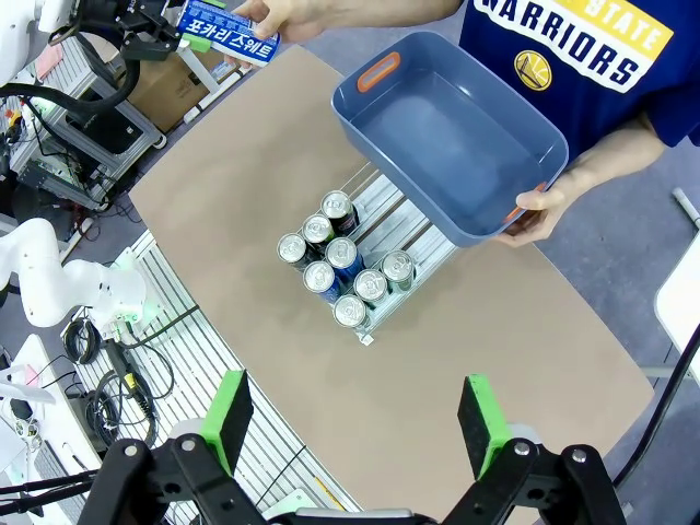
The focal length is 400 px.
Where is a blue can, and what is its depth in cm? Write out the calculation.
Position in the image: (343, 256)
Opposite edges: (333, 267), (357, 251)
Apparent span = sqrt((357 - 333)^2 + (267 - 251)^2) = 29 px
Real span ≈ 4.6 cm
Depth = focal length * real span / apparent span = 400 * 4.6 / 29 = 63.4 cm
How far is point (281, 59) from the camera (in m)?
0.907
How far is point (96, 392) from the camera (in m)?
0.937
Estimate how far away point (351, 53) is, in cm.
186.0
